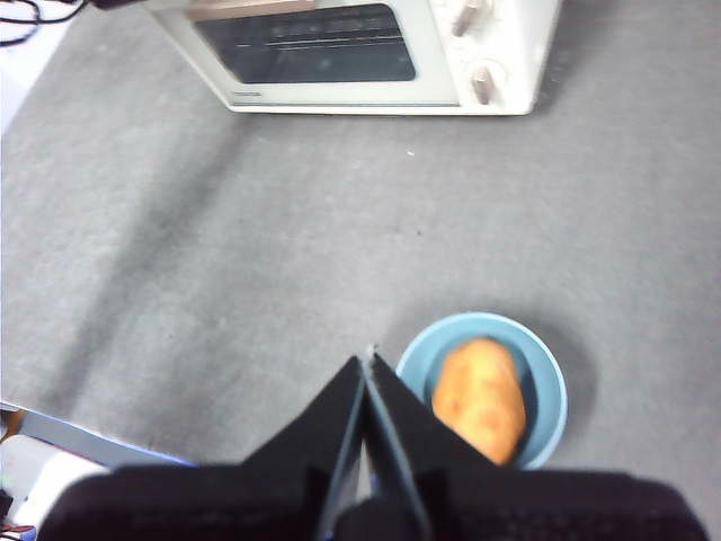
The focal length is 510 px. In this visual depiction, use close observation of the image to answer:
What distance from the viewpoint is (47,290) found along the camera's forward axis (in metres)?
0.645

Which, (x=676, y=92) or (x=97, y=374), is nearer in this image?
(x=676, y=92)

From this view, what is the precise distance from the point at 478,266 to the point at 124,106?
1.958 feet

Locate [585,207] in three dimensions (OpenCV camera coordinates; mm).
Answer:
(187, -53, 443)

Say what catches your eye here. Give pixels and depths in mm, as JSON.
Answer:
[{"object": "blue bowl", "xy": [540, 388], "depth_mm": 371}, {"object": "orange-brown potato", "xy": [481, 397], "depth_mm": 351}]

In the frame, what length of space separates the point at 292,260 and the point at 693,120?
39.2cm

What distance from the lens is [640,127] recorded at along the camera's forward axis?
45.6 centimetres

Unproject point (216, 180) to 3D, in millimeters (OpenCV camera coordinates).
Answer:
(-186, -107, 619)

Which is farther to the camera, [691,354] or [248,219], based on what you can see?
[248,219]

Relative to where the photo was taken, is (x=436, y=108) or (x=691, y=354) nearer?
(x=691, y=354)

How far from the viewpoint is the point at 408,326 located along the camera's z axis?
1.499ft

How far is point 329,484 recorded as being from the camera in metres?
0.073

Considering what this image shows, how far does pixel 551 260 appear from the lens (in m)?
0.435

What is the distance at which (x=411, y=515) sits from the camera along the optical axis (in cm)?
7.5

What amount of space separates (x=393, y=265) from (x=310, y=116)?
0.236 meters

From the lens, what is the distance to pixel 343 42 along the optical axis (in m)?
0.460

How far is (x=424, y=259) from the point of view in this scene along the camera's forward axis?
1.568ft

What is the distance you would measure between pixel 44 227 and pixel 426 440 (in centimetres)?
77.0
